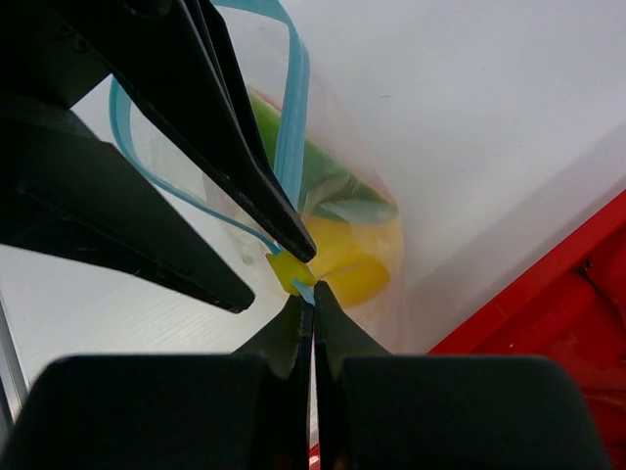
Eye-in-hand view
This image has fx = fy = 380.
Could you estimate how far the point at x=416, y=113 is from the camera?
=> 35.0 centimetres
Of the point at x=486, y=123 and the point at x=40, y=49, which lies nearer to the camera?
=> the point at x=40, y=49
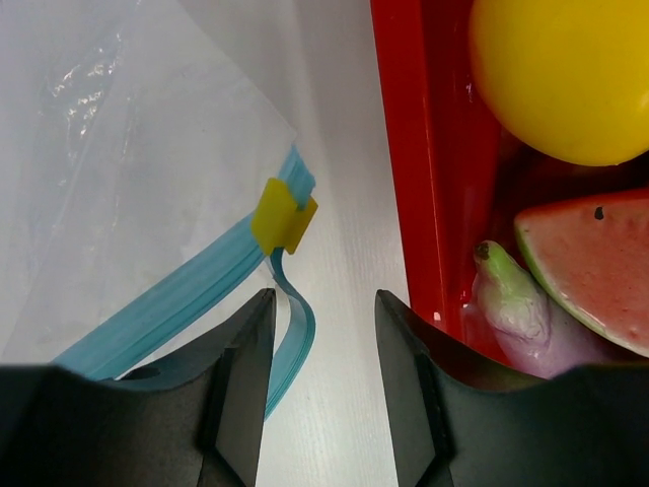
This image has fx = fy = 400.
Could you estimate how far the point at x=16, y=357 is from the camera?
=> 31.3 centimetres
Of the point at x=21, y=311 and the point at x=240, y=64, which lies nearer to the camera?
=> the point at x=240, y=64
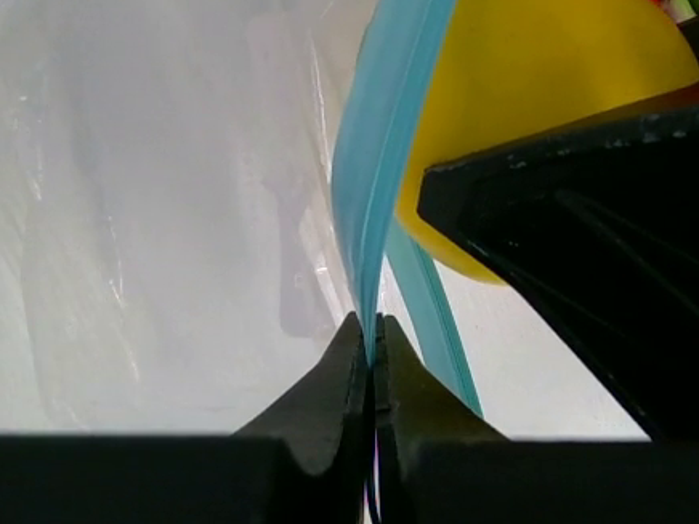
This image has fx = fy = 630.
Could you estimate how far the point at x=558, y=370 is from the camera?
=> 36.4 centimetres
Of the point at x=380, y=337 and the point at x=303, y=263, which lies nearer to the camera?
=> the point at x=380, y=337
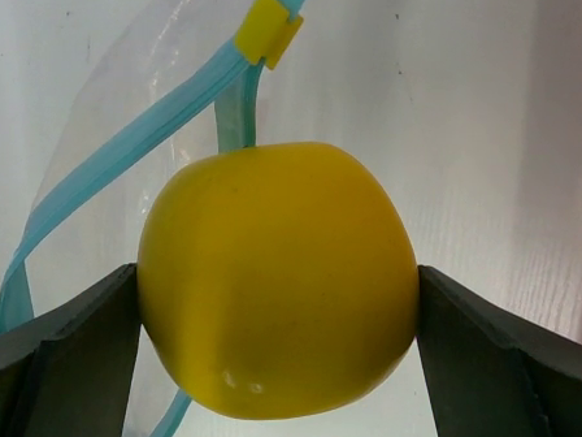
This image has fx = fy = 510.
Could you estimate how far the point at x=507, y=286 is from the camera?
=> 27.2 centimetres
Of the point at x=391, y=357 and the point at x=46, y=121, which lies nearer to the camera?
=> the point at x=391, y=357
